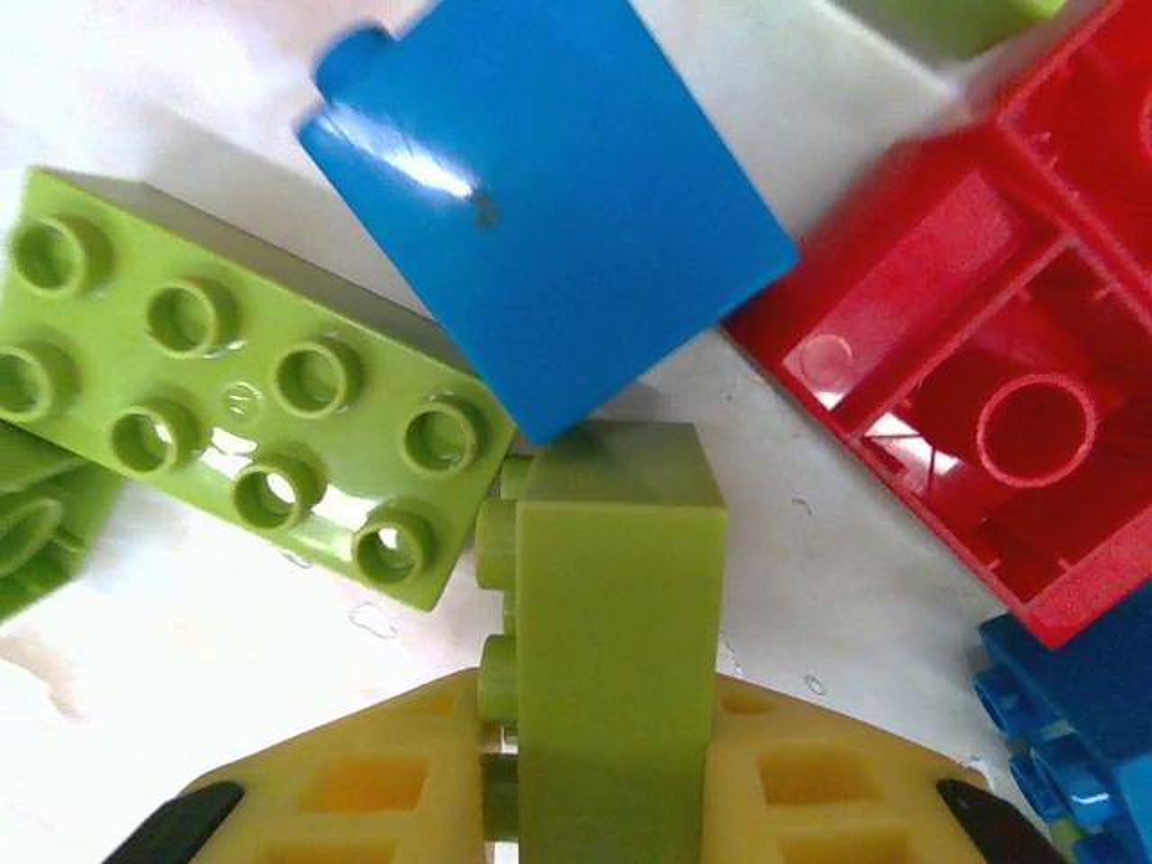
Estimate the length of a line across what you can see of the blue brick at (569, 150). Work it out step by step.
Physical size ≈ 3.1 cm
Endpoints: (401, 272), (676, 74)
Size in the image = √((676 − 401)² + (272 − 74)²) = 339 px
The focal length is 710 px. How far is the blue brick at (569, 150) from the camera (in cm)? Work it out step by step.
Depth = focal length × physical size ÷ size in the image = 710 × 3.1 ÷ 339 = 6.5 cm
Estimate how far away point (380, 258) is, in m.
0.099
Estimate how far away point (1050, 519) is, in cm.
8.5
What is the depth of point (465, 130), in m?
0.064
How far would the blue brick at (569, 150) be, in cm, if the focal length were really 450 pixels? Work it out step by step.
Depth = focal length × physical size ÷ size in the image = 450 × 3.1 ÷ 339 = 4.1 cm
